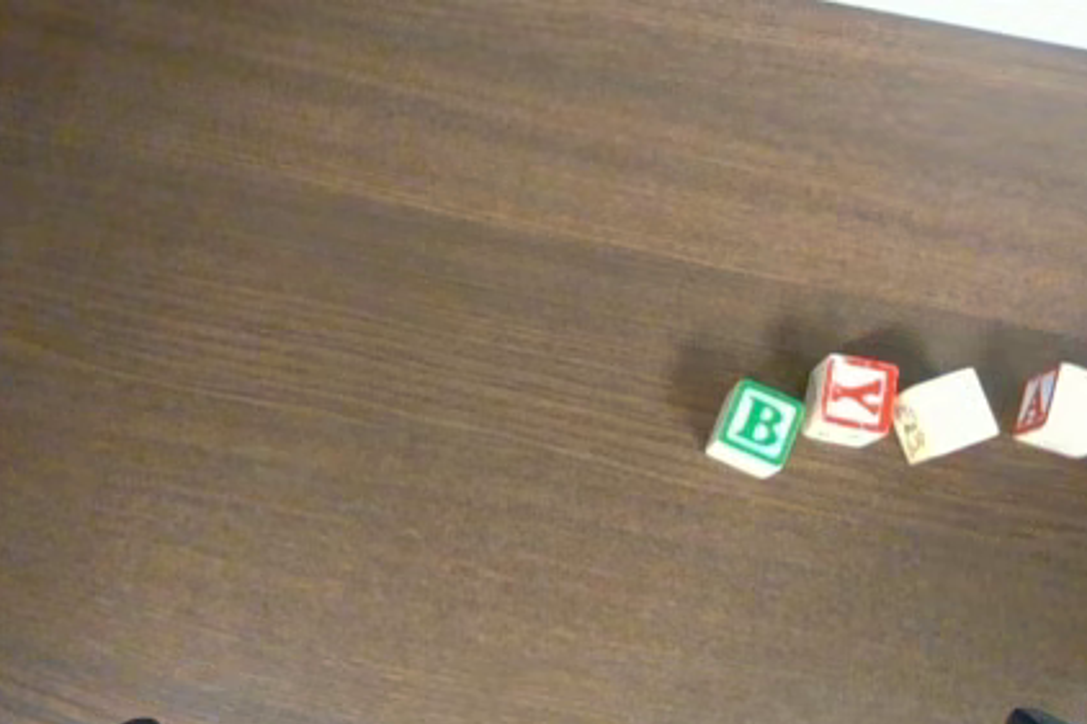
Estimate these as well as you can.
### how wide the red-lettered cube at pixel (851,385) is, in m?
0.036 meters

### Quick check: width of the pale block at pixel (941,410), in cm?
3.8 centimeters

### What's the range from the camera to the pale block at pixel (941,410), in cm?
35.1 centimeters

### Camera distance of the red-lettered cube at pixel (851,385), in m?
0.352 meters

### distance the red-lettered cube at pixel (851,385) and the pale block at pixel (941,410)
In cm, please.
4.0 centimeters

